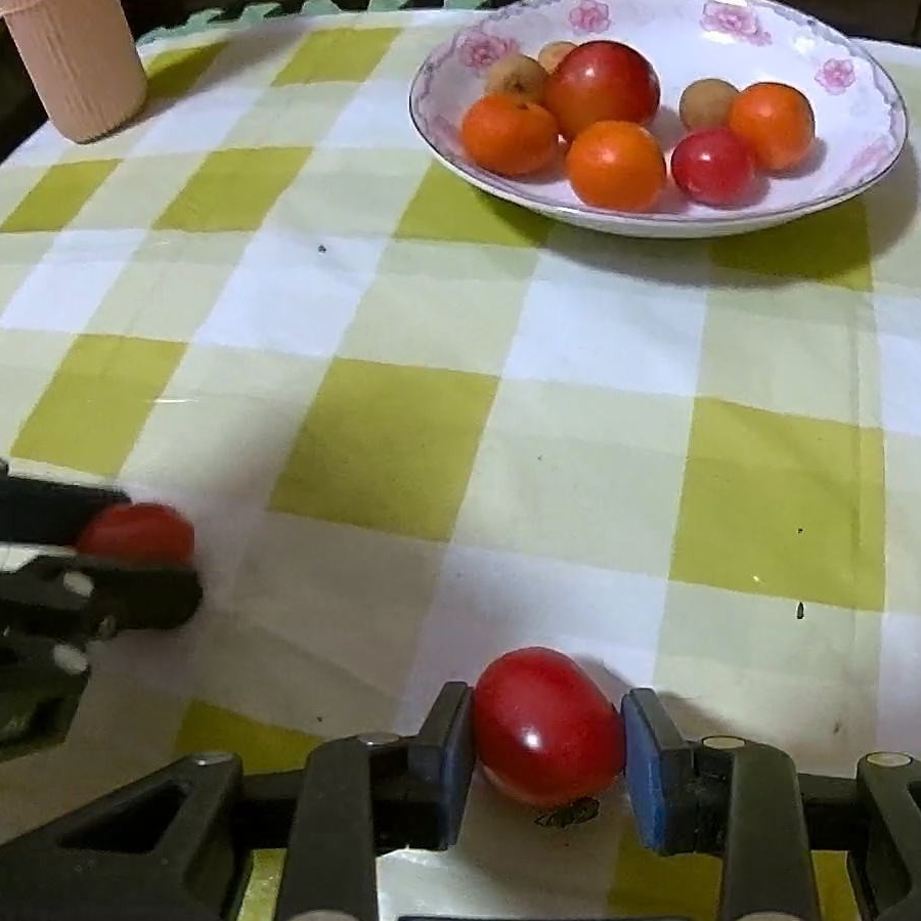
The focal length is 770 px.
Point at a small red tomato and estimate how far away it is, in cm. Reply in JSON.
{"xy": [546, 735], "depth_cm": 13.2}
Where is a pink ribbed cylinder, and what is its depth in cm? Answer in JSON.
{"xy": [97, 97], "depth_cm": 29.7}
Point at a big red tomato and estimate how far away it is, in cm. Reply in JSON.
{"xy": [603, 83], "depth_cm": 23.2}
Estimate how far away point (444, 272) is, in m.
0.246
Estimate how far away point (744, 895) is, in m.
0.063
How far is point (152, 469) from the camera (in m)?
0.215
